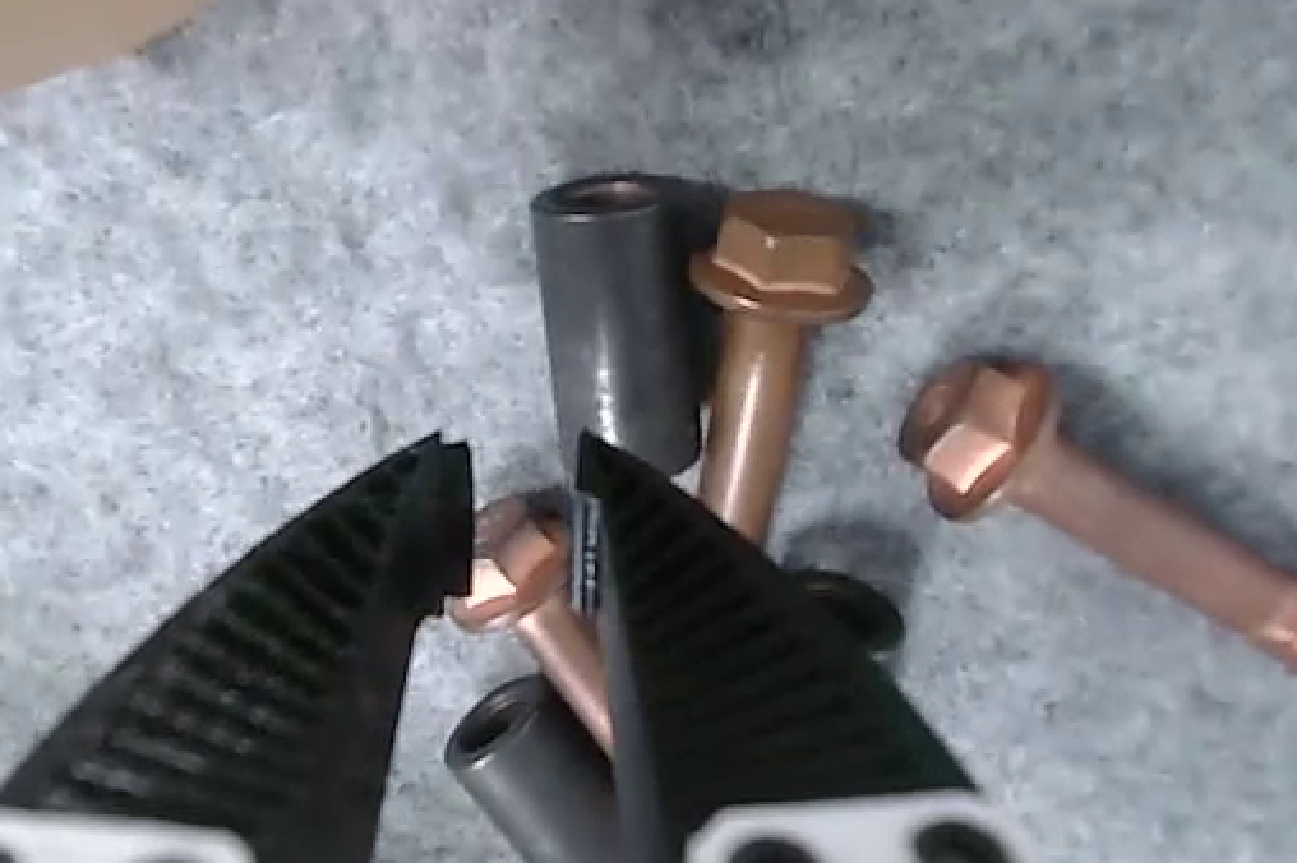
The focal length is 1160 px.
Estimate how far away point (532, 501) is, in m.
0.15
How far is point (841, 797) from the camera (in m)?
0.08
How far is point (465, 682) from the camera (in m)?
0.16
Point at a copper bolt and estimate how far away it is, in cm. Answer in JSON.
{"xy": [785, 277], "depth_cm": 11.9}
